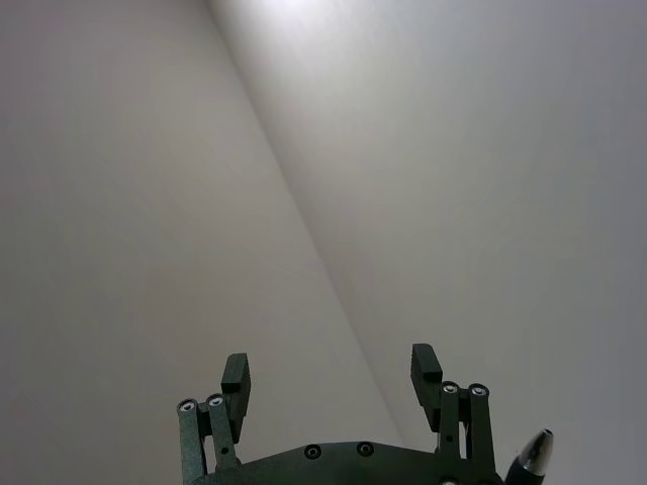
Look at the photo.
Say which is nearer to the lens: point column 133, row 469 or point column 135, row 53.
Point column 133, row 469.
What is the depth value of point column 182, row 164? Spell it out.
Ninety centimetres.
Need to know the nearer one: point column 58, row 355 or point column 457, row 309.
Point column 457, row 309.
